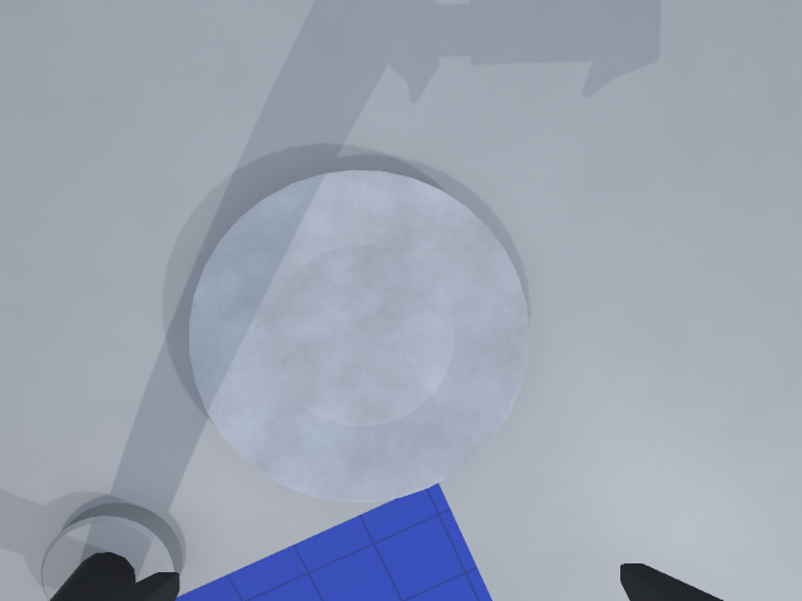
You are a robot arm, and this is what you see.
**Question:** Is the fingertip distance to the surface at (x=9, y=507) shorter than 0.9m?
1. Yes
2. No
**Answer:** 1

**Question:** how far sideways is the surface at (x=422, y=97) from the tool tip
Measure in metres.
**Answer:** 0.017m right

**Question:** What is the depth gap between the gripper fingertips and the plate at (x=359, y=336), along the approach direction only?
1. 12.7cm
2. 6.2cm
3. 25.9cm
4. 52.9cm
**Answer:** 3

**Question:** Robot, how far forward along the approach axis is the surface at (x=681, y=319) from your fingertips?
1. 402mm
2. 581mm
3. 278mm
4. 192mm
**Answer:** 3

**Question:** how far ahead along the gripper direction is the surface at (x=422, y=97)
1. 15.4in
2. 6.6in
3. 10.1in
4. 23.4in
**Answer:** 3

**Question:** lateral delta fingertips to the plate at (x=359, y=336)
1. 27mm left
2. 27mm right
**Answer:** 1

